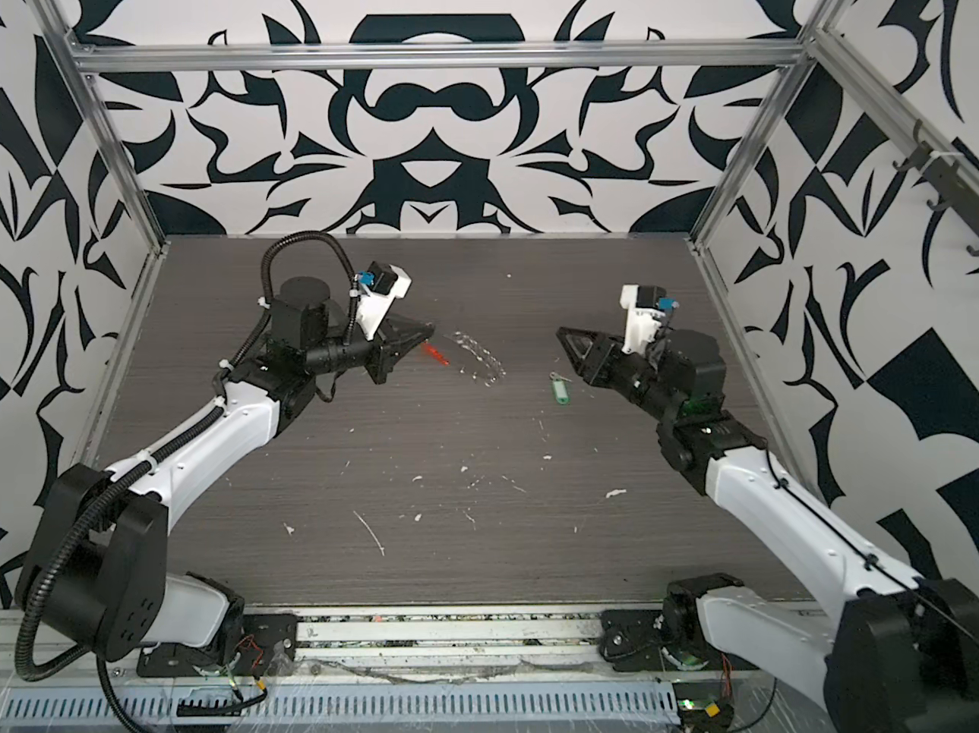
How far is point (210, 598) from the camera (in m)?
0.625
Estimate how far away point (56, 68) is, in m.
0.949
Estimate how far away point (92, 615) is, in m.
0.422
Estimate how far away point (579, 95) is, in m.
1.048
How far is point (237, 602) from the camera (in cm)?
67.4
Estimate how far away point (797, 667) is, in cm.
50.8
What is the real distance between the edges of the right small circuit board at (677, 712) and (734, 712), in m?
0.070
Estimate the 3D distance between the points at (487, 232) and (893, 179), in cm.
69.4
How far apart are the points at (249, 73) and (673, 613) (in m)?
1.012
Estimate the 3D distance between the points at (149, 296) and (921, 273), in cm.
128.5
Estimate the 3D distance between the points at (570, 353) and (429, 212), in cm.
54.9
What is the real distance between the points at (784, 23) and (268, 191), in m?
0.971
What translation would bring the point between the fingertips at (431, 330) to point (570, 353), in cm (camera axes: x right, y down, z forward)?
19.0, 3.1, -0.1
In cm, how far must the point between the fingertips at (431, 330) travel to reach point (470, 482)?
27.6
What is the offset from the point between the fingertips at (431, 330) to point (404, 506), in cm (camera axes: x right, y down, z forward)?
-3.6, 27.3, 8.7
